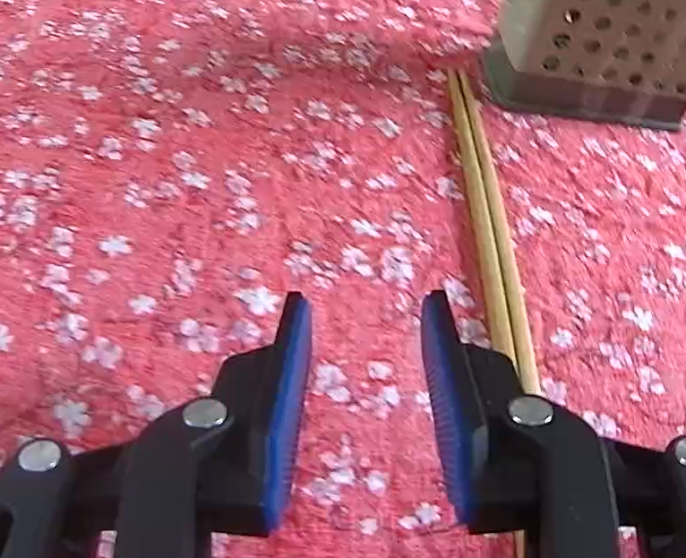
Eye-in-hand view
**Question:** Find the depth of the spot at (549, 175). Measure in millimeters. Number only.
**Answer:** 250

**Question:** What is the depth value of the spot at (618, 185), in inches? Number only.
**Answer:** 10.0

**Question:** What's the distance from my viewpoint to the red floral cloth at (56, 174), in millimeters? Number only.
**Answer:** 208

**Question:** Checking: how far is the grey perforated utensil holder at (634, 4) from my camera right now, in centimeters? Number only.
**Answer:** 21.7

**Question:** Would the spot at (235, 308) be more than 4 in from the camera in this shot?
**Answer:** yes

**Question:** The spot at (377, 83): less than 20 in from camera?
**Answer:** yes

